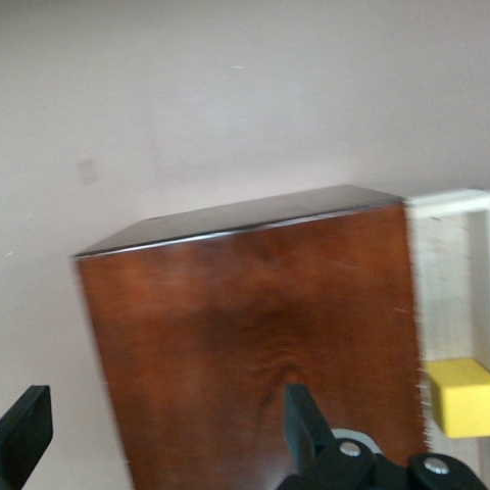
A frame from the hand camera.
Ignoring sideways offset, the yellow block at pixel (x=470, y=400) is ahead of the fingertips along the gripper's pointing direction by 18.1 cm.
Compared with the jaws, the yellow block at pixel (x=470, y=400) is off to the right.
